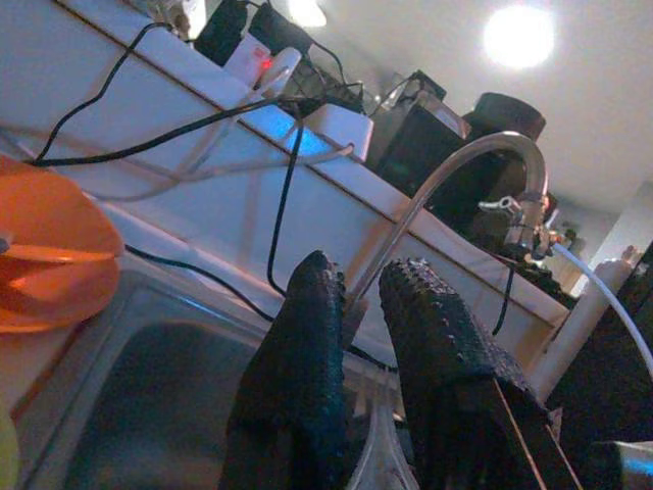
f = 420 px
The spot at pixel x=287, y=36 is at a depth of 44.6 cm.
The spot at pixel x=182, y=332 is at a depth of 41.2 cm.
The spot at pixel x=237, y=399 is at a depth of 6.5 cm.
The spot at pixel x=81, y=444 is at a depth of 24.4 cm.
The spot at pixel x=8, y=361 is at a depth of 24.5 cm.
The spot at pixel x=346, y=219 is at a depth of 54.2 cm.
